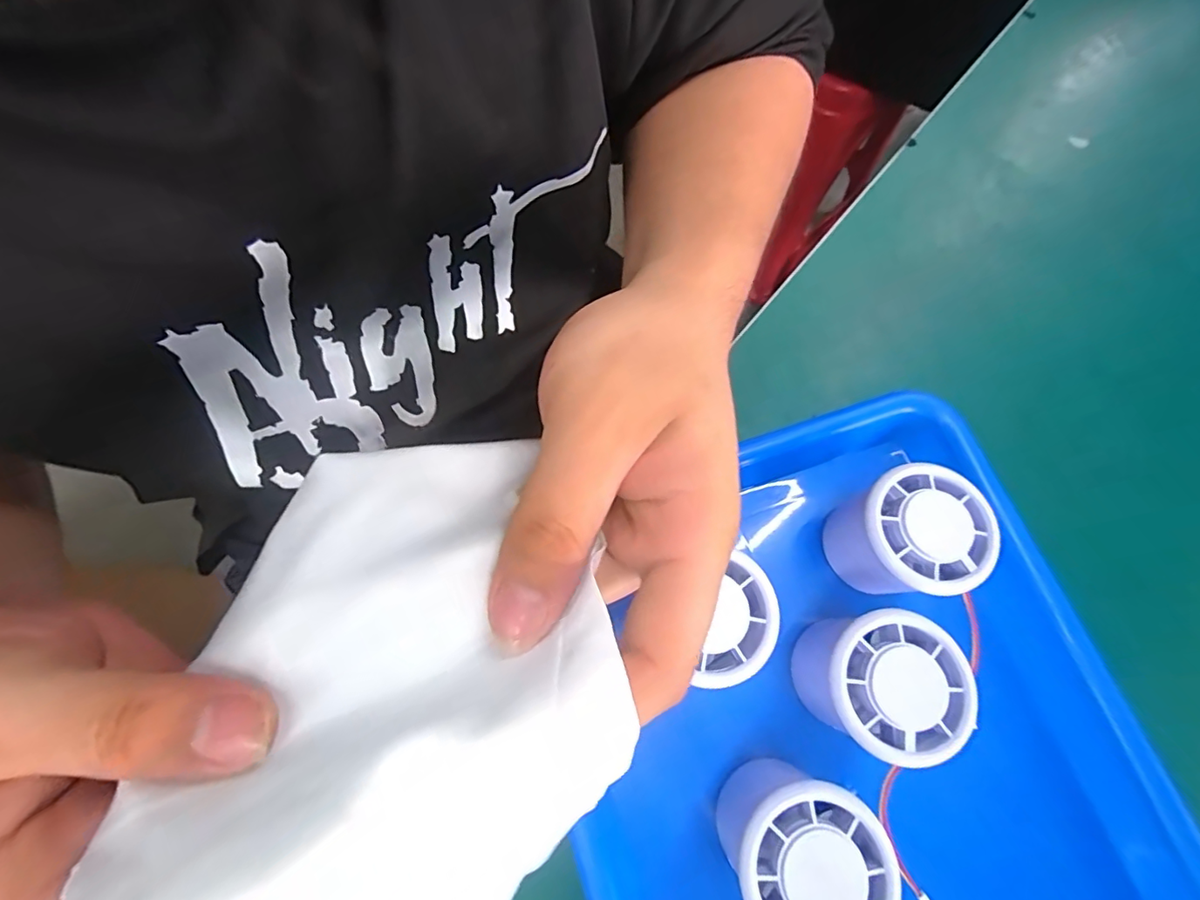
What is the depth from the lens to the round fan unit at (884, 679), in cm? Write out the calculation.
Edge pixels: (795, 689), (977, 689)
Actual size parallel to the image plane ≈ 8.0 cm
Size in the image = 977 - 795 = 182 px
Focal length ≈ 530 px
Distance = focal length × actual size / size in the image = 530 × 8.0 / 182 = 23.3 cm
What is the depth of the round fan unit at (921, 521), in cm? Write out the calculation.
Edge pixels: (821, 535), (1000, 535)
Actual size parallel to the image plane ≈ 8.5 cm
Size in the image = 1000 - 821 = 179 px
Distance = focal length × actual size / size in the image = 530 × 8.5 / 179 = 25.2 cm
